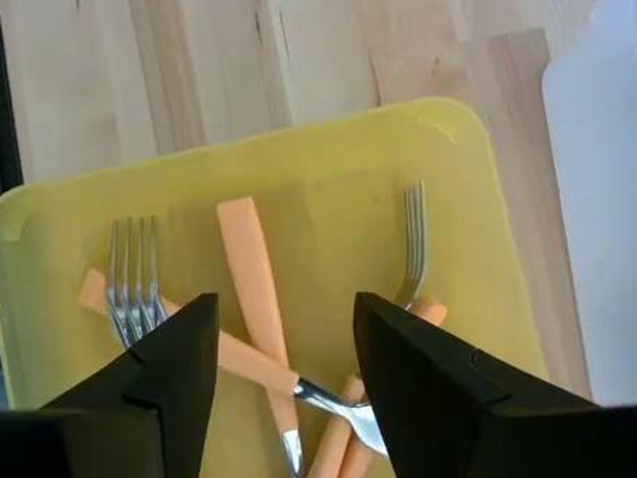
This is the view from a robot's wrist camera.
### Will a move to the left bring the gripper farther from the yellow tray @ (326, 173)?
yes

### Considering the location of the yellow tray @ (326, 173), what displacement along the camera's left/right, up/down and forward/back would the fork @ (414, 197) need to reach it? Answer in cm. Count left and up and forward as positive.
[4.1, 1.2, 0.4]

